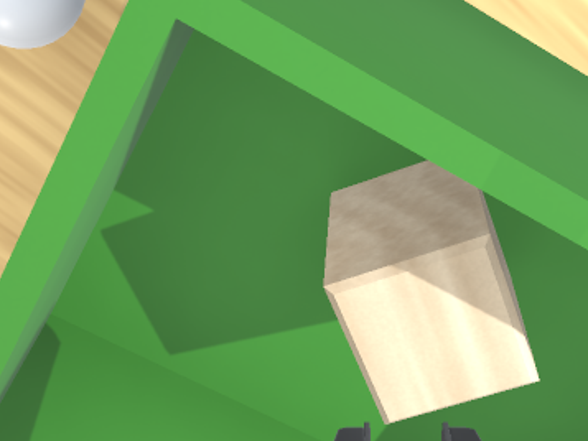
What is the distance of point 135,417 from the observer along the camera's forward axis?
0.208 metres

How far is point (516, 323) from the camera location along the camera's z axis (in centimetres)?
16.6

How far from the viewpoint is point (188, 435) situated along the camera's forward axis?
212 millimetres

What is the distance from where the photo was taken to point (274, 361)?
0.737 ft

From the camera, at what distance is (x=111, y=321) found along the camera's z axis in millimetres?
223

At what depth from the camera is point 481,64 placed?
14.4cm

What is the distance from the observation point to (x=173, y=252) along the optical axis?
0.214m

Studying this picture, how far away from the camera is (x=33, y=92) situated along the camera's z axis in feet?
0.664

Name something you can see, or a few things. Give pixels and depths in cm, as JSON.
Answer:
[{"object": "bin", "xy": [254, 372], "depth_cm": 22.7}, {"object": "block", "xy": [424, 292], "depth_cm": 16.4}]
